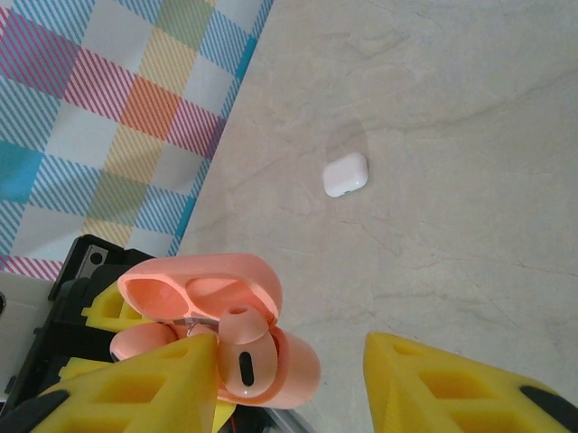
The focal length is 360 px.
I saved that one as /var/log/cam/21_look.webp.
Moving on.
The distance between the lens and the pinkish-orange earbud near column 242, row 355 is 9.3 cm.
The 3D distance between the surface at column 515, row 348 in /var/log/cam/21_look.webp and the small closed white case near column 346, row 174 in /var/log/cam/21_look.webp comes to 23.6 cm.
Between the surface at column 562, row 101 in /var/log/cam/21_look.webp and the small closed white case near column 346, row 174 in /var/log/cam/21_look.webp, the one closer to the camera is the surface at column 562, row 101 in /var/log/cam/21_look.webp.
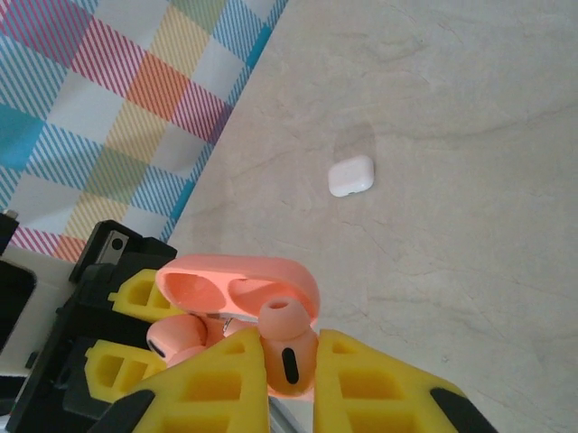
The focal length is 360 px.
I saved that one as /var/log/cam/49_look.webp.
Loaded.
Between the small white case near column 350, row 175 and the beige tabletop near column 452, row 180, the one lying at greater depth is the small white case.
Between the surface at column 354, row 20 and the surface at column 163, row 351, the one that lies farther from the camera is the surface at column 354, row 20.
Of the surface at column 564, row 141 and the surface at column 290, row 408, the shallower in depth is the surface at column 564, row 141.
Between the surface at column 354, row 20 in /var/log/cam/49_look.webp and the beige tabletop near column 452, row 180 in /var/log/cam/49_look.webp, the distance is 30.6 cm.
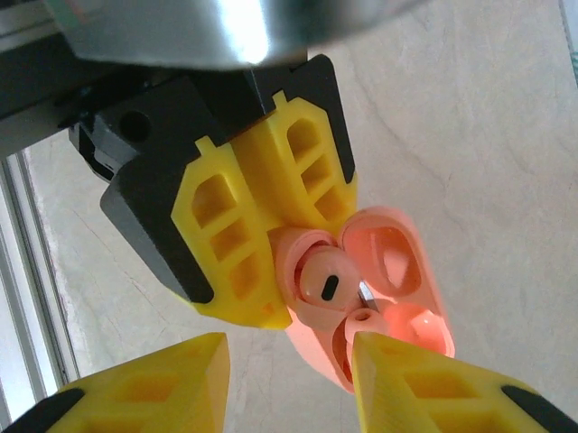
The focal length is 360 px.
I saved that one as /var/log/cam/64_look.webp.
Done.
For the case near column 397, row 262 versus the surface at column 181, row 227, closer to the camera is the surface at column 181, row 227.
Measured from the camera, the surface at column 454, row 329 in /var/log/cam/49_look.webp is 32.6 cm away.
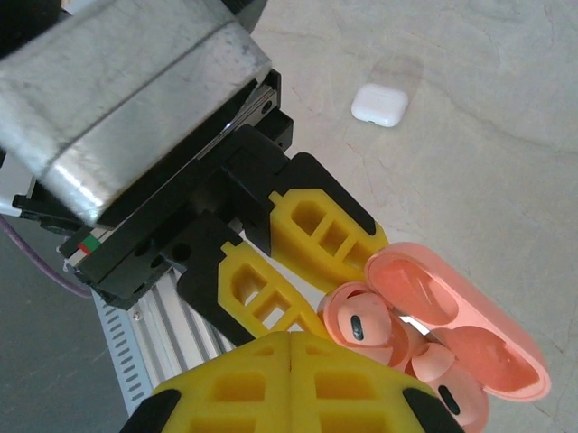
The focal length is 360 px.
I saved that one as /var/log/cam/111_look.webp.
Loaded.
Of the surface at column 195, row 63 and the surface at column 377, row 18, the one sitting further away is the surface at column 377, row 18.
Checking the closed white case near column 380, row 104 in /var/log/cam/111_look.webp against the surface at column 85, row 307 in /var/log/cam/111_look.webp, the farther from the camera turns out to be the surface at column 85, row 307 in /var/log/cam/111_look.webp.
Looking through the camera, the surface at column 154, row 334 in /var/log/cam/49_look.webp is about 11.2 cm away.
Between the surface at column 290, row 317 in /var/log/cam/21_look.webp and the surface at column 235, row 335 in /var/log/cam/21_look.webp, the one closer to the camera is the surface at column 235, row 335 in /var/log/cam/21_look.webp.
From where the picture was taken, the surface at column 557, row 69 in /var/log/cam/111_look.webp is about 37.4 cm away.
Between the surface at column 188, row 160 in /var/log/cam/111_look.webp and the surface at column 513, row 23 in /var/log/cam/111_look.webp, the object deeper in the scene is the surface at column 513, row 23 in /var/log/cam/111_look.webp.
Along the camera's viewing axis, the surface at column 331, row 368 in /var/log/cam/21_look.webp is 39.6 cm out.
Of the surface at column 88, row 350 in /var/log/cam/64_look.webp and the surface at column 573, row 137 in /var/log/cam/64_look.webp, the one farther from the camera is the surface at column 573, row 137 in /var/log/cam/64_look.webp.
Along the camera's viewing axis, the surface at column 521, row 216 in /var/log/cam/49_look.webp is 31.5 cm out.
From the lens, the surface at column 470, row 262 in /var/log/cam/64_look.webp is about 44.6 cm away.
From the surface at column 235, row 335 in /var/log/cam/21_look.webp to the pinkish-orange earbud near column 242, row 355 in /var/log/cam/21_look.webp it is 0.6 cm.
